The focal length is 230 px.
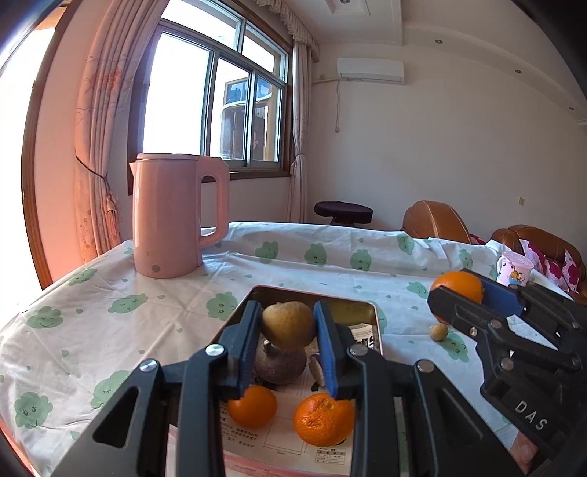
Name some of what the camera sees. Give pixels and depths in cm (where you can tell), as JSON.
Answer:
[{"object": "dull yellow-brown fruit", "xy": [288, 324], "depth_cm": 10.0}, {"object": "small orange", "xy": [252, 407], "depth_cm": 13.4}, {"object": "pink cartoon cup", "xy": [514, 269]}, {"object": "worktop", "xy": [146, 312], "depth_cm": 26.0}, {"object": "small tan fruit", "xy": [438, 332], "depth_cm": 22.7}, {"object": "dark purplish-brown fruit", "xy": [280, 363], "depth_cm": 17.0}]

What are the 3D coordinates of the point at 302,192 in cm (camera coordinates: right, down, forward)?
(17.0, -64.2, 237.8)

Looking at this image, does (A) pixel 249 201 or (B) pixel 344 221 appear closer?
(A) pixel 249 201

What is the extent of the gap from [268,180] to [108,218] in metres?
1.535

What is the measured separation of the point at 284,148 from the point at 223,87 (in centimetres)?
103.0

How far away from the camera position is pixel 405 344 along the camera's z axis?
23.3cm

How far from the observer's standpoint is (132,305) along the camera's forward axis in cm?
26.7

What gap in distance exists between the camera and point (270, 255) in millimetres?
441

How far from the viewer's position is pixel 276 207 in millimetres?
2235

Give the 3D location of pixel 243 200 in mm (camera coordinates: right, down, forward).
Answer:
(-345, -406, 1731)

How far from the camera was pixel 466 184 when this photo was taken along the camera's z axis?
6.023 feet

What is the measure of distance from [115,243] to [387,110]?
270.9 cm

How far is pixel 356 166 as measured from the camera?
2.332m

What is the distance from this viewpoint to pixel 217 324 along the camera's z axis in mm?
260

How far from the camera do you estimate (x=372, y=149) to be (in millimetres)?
2203

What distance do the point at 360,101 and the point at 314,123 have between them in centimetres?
62.5

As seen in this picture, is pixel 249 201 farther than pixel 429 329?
Yes
